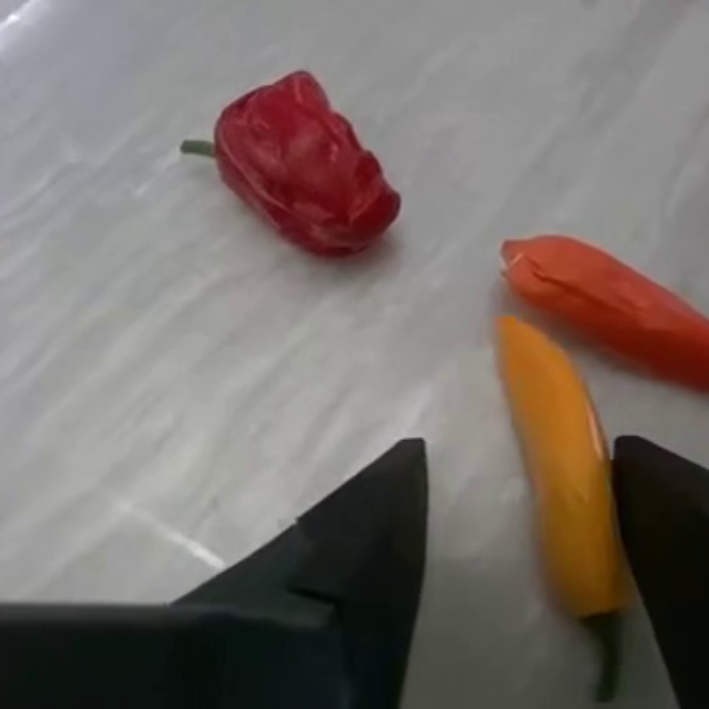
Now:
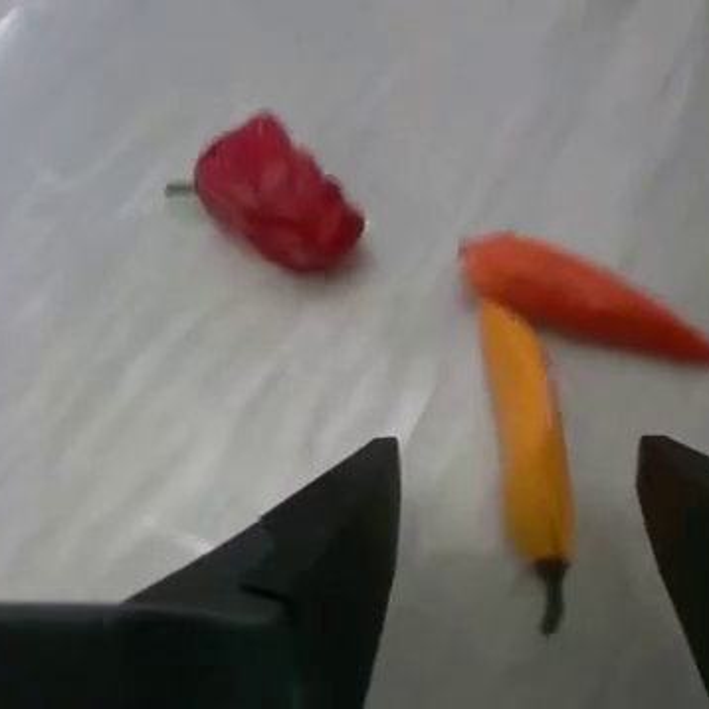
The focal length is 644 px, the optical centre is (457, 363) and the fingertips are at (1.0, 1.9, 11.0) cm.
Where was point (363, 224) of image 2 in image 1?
[399, 207]
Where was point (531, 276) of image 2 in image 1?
[581, 285]
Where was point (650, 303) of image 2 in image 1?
out of view
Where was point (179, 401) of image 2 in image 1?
[168, 383]
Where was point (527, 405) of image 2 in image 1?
[565, 430]
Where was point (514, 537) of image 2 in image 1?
[553, 583]
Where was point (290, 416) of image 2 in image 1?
[292, 413]
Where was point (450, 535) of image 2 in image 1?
[468, 568]
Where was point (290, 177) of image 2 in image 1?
[323, 143]
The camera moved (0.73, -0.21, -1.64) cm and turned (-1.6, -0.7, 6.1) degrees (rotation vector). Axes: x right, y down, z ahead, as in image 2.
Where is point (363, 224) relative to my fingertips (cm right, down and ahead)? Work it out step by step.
Match in image 1: (399, 207)
Lens distortion: small
With the camera's turn undone = (399, 207) rotated by (1.6, 0.7, -6.1) degrees = (389, 195)
Parallax in y = 195 − 224 = -29 px
Pixels from centre = 195 − 363 = -168 px
Depth = (focal length × move down − pixels from centre × move ahead) ÷ parallax = (644 × (-0.21) − (-168) × (-1.64)) ÷ (-29) = (-135.24 − 275.52) ÷ (-29) = -410.76 ÷ (-29) = 14.2 cm
Right of the camera = (x − centre x) × depth ÷ focal length = (363 − 457) × 14.2 ÷ 644 = -2.1 cm
Down from the camera = (y − centre y) × depth ÷ focal length = (224 − 363) × 14.2 ÷ 644 = -3.1 cm
Offset = (right, down, depth) − fingertips = (-2.1, -3.1, 14.2) − (1.0, 1.9, 11.0) = (-3.1, -5.0, 3.2) cm
Between the fingers? no
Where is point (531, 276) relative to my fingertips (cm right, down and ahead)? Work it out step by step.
Match in image 1: (581, 285)
Lens distortion: small
With the camera's turn undone = (581, 285) rotated by (1.6, 0.7, -6.1) degrees = (580, 253)
Parallax in x = 580 − 531 = 49 px
Pixels from centre = 580 − 457 = 123 px
Depth = (focal length × move right − pixels from centre × move ahead) ÷ parallax = (644 × 0.73 − 123 × (-1.64)) ÷ 49 = (470.12 − (-201.72)) ÷ 49 = 671.84 ÷ 49 = 13.7 cm
Right of the camera = (x − centre x) × depth ÷ focal length = (531 − 457) × 13.7 ÷ 644 = 1.6 cm
Down from the camera = (y − centre y) × depth ÷ focal length = (276 − 363) × 13.7 ÷ 644 = -1.9 cm
Offset = (right, down, depth) − fingertips = (1.6, -1.9, 13.7) − (1.0, 1.9, 11.0) = (0.6, -3.8, 2.7) cm
Between the fingers? no
